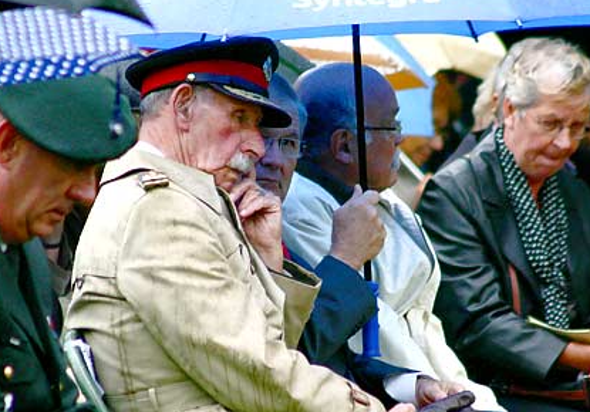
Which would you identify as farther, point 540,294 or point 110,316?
point 540,294

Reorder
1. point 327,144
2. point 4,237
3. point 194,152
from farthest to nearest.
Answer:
1. point 327,144
2. point 194,152
3. point 4,237

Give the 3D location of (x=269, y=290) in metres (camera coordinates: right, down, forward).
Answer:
(-0.07, 0.24, 9.42)

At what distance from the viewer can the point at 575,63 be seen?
13385mm

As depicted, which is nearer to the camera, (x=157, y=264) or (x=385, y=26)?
(x=157, y=264)

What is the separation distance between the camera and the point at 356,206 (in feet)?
36.1

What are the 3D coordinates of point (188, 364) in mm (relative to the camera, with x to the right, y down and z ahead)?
(-280, 417, 8587)

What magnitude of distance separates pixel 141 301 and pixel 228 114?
1436 mm

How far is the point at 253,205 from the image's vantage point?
386 inches

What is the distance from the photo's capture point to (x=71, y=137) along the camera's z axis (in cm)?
810

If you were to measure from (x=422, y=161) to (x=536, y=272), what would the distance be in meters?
7.45

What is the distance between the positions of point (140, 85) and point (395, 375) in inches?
56.3

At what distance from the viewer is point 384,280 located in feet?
38.5

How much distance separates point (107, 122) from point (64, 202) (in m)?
0.23

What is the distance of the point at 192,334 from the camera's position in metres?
8.50

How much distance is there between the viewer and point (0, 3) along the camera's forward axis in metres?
8.37

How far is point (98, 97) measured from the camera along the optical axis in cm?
828

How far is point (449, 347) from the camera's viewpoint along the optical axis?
12550 millimetres

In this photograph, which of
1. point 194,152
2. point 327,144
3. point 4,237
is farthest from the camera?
point 327,144

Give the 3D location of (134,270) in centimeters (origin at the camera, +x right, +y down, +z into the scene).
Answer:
(-42, 17, 864)

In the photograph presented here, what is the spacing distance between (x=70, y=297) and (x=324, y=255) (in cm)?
167

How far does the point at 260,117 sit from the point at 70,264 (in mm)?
1083

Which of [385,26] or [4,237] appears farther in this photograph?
[385,26]
